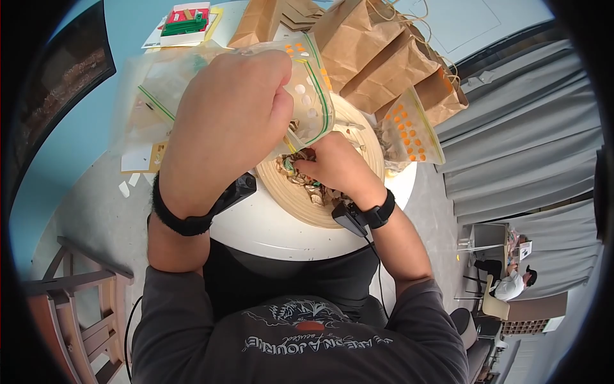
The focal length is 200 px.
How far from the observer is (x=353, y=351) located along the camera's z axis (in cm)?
20.0

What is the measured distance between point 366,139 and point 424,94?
188 millimetres

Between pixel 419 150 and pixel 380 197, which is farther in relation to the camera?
pixel 419 150

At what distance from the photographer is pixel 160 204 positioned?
128 millimetres

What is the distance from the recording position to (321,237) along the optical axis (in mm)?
370

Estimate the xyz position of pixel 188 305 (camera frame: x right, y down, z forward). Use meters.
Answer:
(-0.151, 0.139, 0.185)

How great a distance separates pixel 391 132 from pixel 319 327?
1.440 ft

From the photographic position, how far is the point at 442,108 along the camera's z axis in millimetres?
361

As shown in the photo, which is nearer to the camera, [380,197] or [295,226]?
[380,197]

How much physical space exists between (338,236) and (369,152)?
20.0 centimetres

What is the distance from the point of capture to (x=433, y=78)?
1.067 ft

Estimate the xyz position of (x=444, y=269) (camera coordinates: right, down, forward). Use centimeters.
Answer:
(149.9, 82.2, 167.0)

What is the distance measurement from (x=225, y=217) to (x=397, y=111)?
413 millimetres

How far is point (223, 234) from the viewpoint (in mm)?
293

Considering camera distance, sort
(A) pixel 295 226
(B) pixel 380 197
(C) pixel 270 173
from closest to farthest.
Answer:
1. (B) pixel 380 197
2. (C) pixel 270 173
3. (A) pixel 295 226

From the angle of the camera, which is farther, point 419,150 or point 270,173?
point 419,150

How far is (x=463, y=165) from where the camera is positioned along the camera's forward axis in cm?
154.0

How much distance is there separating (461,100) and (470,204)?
208.3cm

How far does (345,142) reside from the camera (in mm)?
273

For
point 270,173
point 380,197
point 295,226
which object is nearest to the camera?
point 380,197

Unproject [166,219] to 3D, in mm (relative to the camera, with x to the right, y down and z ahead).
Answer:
(-119, 21, 132)

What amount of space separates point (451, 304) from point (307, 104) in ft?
8.799

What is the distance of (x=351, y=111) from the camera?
16.53 inches
